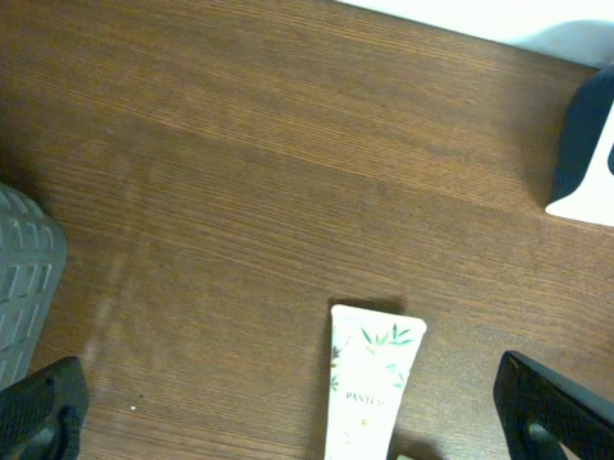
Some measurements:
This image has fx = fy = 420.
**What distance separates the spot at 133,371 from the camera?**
34.6 centimeters

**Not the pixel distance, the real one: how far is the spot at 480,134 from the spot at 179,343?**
32.1 centimeters

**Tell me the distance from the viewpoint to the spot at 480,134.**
37.5 centimeters

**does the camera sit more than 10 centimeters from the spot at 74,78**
Yes

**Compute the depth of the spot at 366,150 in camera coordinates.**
36.9 centimeters

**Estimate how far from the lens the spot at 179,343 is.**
35.0 centimeters

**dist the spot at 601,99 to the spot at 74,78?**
43.4 centimeters

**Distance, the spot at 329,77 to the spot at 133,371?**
30.7 centimeters

